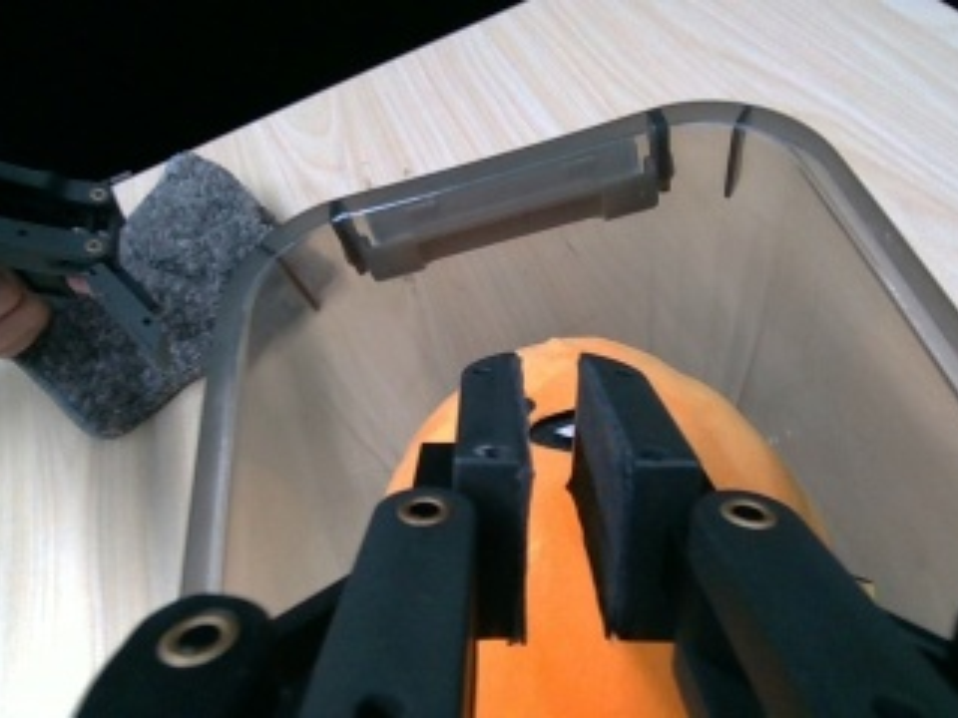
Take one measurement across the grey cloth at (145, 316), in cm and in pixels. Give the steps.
True span ≈ 14.1 cm
Endpoints: (69, 413), (244, 193)
Span in the image = sqrt((244 - 69)^2 + (413 - 193)^2) = 281 px
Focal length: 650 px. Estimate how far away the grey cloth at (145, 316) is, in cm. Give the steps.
Depth = focal length * true span / span in the image = 650 * 14.1 / 281 = 32.6 cm
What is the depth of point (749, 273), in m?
0.198
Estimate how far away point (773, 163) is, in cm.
17.0
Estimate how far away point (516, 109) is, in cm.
40.0
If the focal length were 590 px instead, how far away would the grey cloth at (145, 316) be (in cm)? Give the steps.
Depth = focal length * true span / span in the image = 590 * 14.1 / 281 = 29.6 cm
